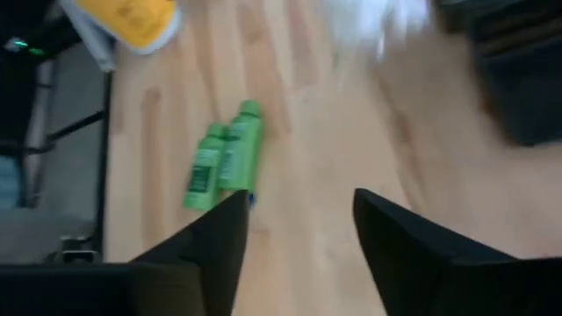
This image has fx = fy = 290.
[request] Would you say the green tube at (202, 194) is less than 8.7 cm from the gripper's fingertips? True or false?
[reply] False.
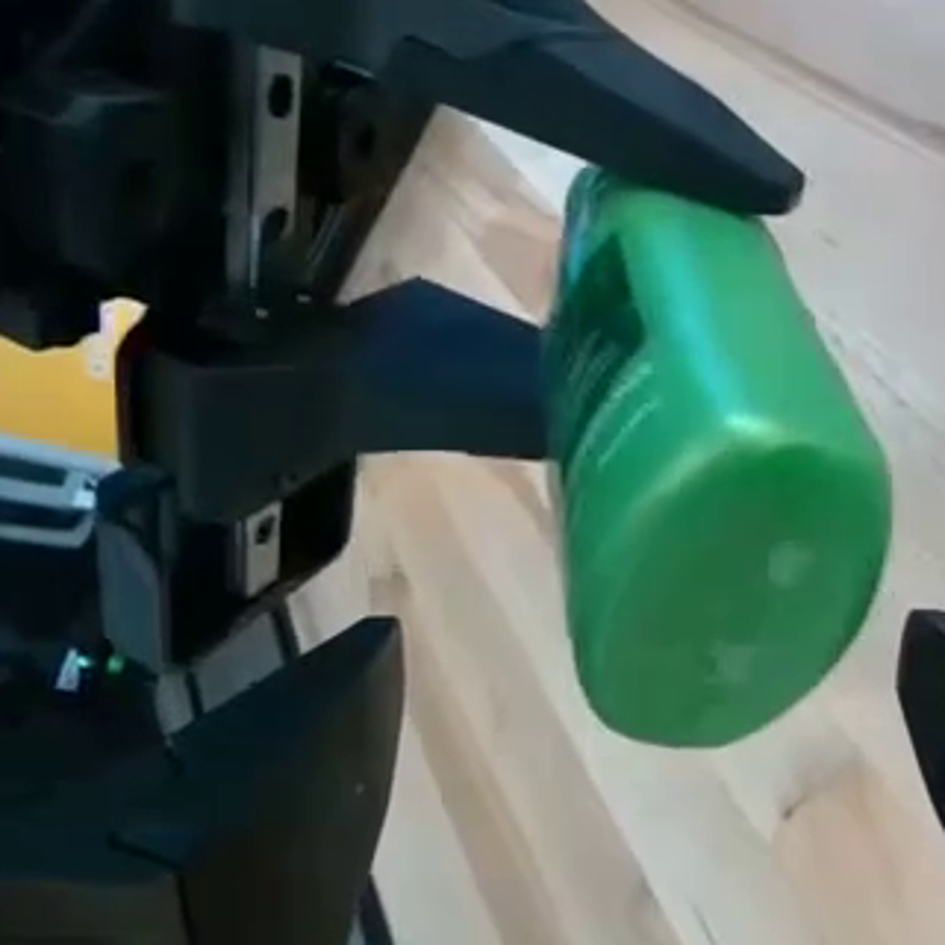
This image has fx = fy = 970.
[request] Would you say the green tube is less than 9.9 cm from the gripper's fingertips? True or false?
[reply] True.
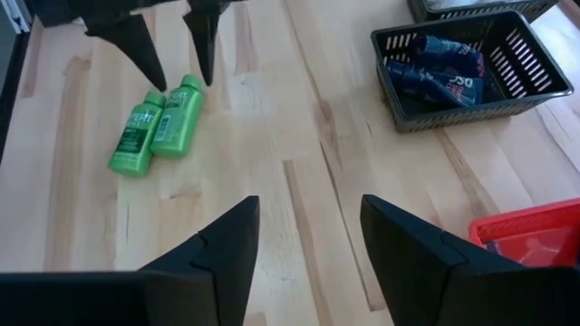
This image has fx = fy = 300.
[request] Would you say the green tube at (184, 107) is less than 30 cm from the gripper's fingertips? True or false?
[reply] True.
